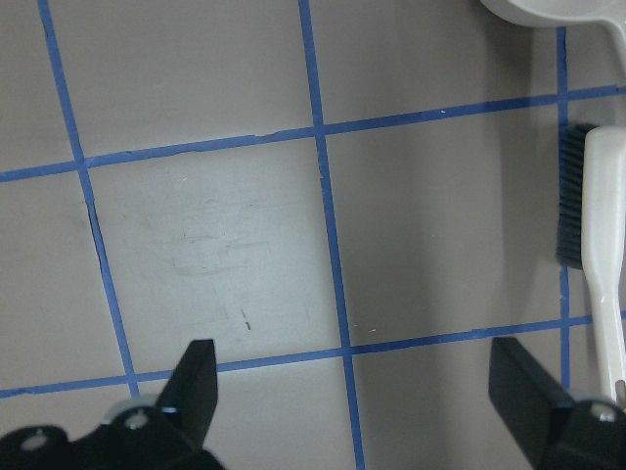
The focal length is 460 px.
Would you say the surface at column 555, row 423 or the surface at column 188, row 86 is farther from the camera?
surface at column 188, row 86

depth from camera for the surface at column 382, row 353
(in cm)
50.2

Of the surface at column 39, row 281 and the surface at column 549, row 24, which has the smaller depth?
surface at column 549, row 24

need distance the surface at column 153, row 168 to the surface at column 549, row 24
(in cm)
38.9

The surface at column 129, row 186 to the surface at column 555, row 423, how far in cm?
43.8

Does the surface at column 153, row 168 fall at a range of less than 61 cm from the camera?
yep

